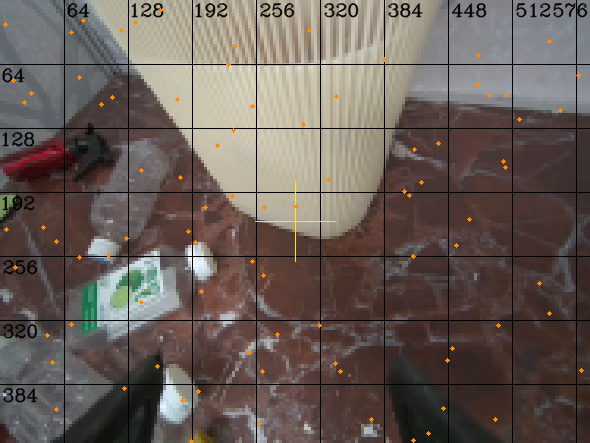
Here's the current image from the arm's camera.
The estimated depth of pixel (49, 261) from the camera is 33 centimeters.
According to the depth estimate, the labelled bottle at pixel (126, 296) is 25 centimeters from the camera.
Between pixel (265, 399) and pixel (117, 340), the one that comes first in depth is pixel (265, 399).
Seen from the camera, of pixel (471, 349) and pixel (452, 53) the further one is pixel (452, 53).
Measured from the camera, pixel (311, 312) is 26 centimeters away.
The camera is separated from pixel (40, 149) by 40 centimeters.
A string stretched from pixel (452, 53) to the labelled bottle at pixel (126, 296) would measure 51 centimeters.
